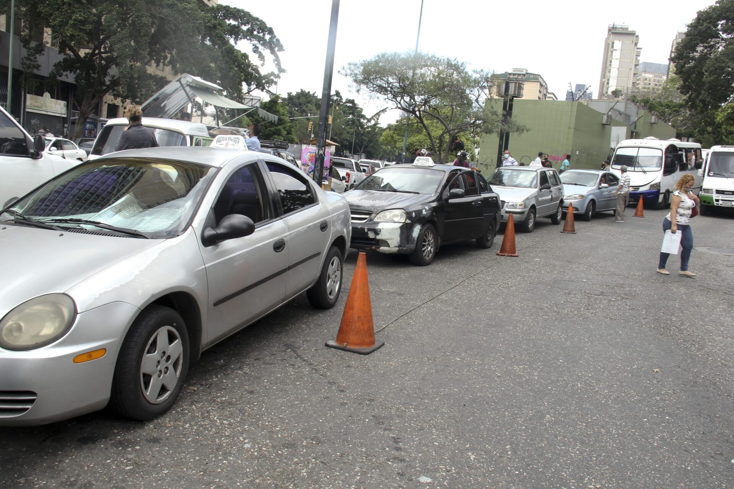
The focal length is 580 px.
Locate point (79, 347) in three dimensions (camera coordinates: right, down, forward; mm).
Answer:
(-1385, 498, 2814)

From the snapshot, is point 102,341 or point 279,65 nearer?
point 102,341

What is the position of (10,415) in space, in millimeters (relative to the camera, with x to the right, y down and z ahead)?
(-1655, 797, 2717)

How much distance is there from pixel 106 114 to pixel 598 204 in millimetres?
31715

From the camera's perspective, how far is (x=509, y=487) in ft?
9.63

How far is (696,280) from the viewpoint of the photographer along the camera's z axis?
891 centimetres

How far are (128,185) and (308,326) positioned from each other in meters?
2.10

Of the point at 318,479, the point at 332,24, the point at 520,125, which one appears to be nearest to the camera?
the point at 318,479

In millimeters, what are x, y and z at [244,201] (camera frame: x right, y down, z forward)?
(-922, -325, 4410)

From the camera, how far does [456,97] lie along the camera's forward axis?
22484mm

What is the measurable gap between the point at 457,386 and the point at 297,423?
131 cm

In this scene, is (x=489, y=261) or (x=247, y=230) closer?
(x=247, y=230)

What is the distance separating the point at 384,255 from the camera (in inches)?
374

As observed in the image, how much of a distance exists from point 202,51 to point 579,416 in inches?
1245

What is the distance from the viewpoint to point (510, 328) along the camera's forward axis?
5.79 metres

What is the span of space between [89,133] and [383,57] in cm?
1806

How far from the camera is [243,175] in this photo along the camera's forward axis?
448cm

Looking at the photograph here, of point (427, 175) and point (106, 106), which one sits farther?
point (106, 106)

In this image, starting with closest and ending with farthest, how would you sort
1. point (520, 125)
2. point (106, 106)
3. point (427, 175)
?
point (427, 175) < point (520, 125) < point (106, 106)

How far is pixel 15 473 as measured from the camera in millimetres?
2734

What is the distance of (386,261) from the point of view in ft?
29.6

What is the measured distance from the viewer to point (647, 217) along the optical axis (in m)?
19.2

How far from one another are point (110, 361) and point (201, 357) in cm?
151
